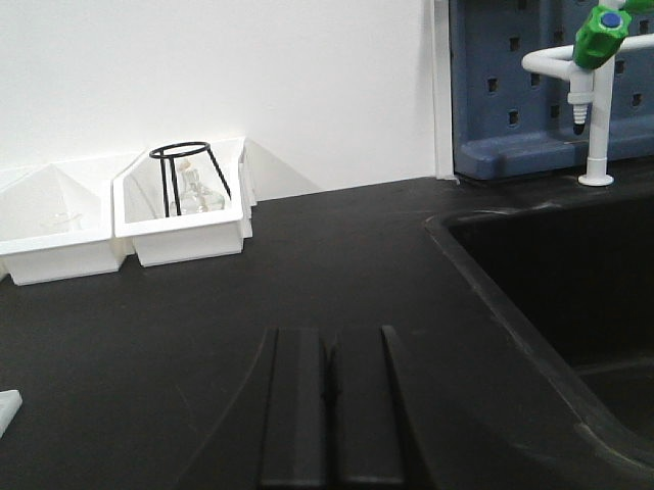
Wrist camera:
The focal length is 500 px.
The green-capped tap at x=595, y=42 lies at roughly 19.1in from the camera.
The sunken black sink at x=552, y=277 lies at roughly 28.3in from the camera.
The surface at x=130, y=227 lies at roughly 24.6in from the camera.
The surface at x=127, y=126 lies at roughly 31.8in from the camera.
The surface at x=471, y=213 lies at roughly 27.6in from the camera.
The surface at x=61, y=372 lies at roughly 18.4in from the camera.
